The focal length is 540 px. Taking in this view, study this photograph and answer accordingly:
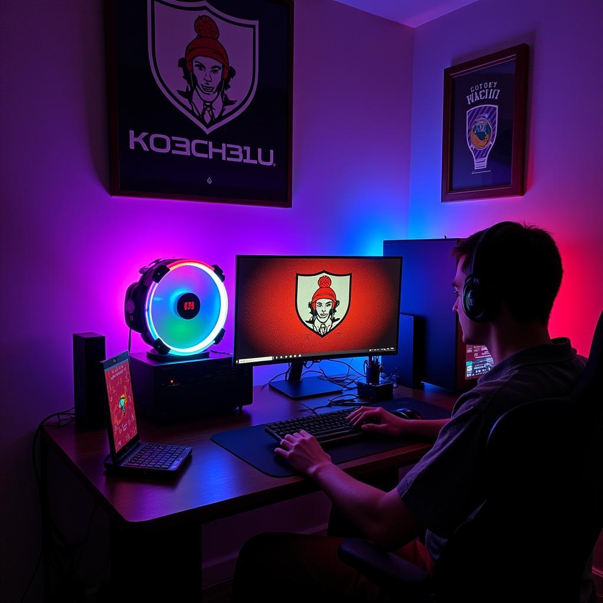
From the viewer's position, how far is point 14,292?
167 cm

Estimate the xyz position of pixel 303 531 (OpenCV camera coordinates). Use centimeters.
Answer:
(1, 102, 239)

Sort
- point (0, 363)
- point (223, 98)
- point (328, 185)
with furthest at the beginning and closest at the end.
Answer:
point (328, 185)
point (223, 98)
point (0, 363)

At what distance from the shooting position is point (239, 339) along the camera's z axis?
70.9 inches

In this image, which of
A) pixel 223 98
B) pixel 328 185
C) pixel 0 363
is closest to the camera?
pixel 0 363

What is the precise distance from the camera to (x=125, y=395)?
143 centimetres

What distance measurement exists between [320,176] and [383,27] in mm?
795

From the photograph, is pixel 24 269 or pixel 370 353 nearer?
pixel 24 269

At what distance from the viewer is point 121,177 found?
71.2 inches

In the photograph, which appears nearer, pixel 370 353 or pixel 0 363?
pixel 0 363

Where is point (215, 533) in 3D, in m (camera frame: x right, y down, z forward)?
(-0.34, 0.92, 2.13)

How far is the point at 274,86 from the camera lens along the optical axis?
6.97 ft

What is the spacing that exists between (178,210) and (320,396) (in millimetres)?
850

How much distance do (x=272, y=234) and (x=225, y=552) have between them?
1296 millimetres

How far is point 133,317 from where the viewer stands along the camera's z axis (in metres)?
1.69

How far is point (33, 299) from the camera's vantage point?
170 centimetres

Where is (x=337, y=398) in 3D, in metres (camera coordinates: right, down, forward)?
(0.13, 0.35, 1.94)

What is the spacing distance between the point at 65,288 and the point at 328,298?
2.94 feet

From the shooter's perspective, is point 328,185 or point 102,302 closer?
point 102,302

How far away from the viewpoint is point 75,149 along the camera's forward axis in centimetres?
174

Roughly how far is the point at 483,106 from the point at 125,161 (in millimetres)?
1484

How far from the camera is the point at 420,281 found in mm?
2182

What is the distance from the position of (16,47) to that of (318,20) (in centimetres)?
120
